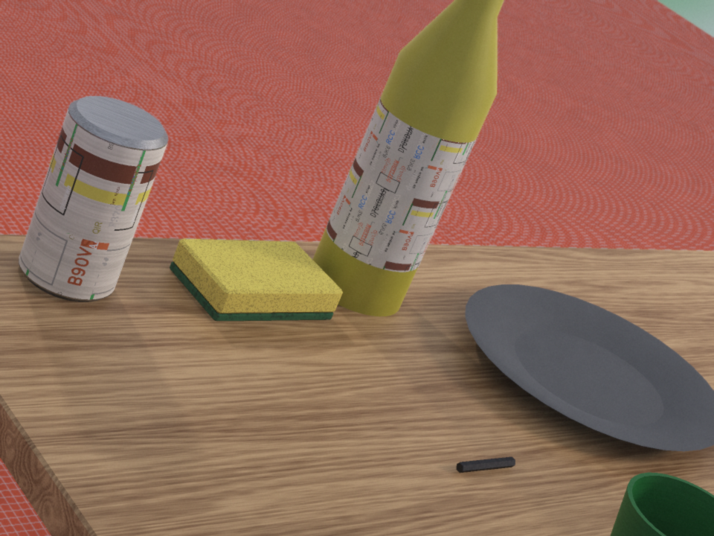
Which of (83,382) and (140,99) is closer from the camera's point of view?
(83,382)

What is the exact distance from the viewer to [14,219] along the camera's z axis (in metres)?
2.804

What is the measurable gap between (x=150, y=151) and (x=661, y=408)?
468 millimetres

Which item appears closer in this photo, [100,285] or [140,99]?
[100,285]

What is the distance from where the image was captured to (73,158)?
3.248 ft

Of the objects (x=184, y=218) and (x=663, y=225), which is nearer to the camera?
(x=184, y=218)

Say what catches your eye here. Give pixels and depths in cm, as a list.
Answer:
- sponge [254,280]: 110.1 cm
- can [92,198]: 99.5 cm

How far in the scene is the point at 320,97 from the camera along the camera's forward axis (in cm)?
397.8

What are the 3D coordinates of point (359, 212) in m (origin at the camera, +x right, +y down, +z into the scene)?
(0.002, -0.040, 1.151)

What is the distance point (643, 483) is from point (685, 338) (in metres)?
0.449

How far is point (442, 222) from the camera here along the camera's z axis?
355.7 centimetres

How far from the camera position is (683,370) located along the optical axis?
50.24 inches

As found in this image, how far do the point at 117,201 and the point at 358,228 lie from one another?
217 millimetres

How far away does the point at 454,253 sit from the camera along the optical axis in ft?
4.416

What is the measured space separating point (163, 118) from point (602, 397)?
7.837 ft

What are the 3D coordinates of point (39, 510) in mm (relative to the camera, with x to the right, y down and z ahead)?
(-176, 134, 873)

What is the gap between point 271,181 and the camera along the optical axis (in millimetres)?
3395

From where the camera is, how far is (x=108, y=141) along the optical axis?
978mm
